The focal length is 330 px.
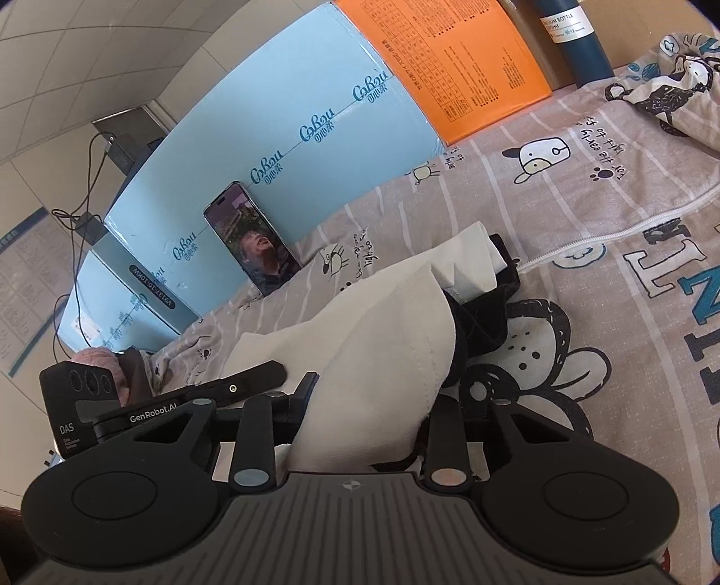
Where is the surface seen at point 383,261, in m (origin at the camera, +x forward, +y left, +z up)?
(0.310, -0.032, 0.036)

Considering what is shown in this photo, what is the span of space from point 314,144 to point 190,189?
0.188m

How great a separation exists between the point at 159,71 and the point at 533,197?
4.377m

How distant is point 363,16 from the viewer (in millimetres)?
353

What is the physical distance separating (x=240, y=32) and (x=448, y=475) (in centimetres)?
453.8

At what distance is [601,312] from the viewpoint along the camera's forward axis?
0.437ft

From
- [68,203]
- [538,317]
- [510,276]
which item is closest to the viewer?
[538,317]

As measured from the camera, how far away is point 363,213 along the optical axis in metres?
0.420

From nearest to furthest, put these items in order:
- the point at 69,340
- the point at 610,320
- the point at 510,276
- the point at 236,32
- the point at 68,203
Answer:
the point at 610,320, the point at 510,276, the point at 69,340, the point at 68,203, the point at 236,32

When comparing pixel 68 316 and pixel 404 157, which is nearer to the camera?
pixel 404 157

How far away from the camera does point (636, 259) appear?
0.134m

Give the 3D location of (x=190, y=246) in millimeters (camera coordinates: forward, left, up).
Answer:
(470, 241, 82)

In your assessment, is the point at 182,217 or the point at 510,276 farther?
the point at 182,217

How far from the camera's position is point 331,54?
1.143 ft

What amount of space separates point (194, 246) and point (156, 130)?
423.6 cm

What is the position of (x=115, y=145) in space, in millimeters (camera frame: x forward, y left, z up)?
(433, 403, 267)

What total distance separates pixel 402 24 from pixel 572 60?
9.52 inches

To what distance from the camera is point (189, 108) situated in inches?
137.78

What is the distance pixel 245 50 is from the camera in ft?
10.114

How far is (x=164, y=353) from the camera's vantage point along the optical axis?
0.506 metres

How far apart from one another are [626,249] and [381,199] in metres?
0.313

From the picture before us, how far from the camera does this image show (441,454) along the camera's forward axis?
0.208 feet

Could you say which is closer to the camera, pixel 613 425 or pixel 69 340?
pixel 613 425
